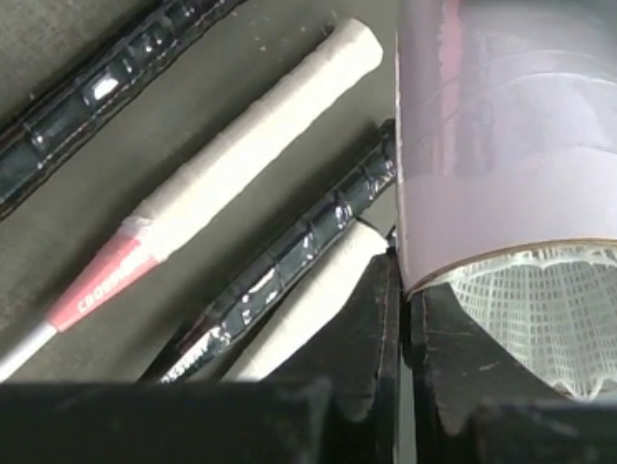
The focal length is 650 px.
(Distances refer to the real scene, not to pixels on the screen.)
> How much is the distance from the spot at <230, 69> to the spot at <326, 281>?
Just about 11.8 cm.
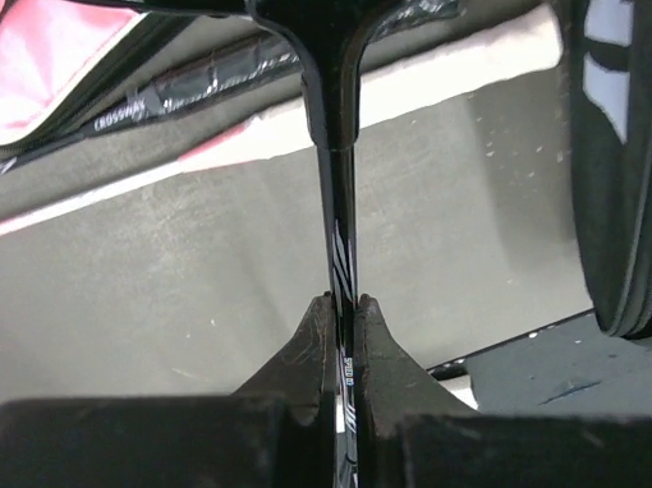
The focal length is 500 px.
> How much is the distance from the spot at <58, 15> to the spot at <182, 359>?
Just about 22.3 cm.
